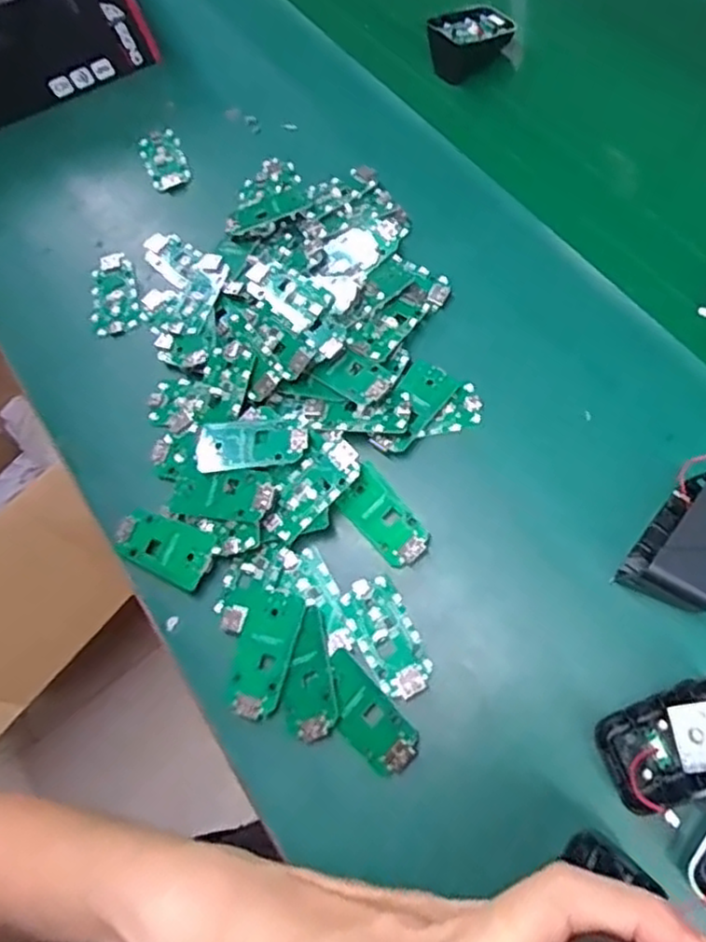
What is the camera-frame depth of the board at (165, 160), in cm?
53.9
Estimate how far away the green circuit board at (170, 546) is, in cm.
39.4
